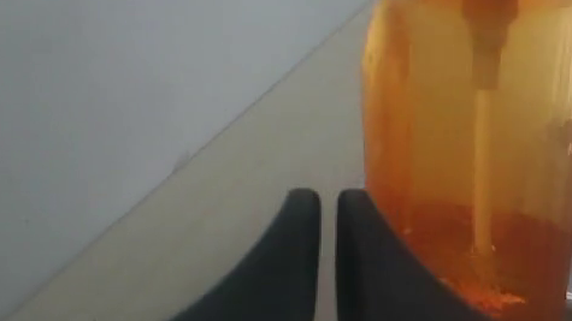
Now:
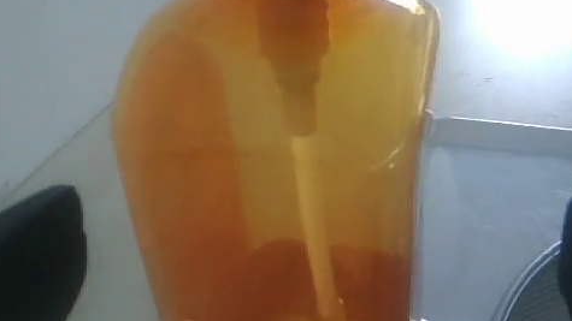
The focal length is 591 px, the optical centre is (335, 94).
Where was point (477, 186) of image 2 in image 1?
out of view
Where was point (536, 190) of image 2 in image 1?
out of view
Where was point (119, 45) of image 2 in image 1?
[275, 43]
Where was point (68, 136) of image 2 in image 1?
[232, 118]
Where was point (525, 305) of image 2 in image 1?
out of view
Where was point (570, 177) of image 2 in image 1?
out of view
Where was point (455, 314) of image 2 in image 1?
out of view
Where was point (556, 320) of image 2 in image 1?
out of view
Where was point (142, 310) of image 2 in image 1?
hidden
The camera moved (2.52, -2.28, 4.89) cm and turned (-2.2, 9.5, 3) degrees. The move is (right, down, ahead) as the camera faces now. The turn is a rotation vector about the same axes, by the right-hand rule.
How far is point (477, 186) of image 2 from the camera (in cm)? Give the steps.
Match in image 1: out of view, so can't triangulate
Depth ≈ 38.4 cm
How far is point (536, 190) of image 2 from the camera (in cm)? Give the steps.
Match in image 1: out of view, so can't triangulate
Depth ≈ 38.1 cm
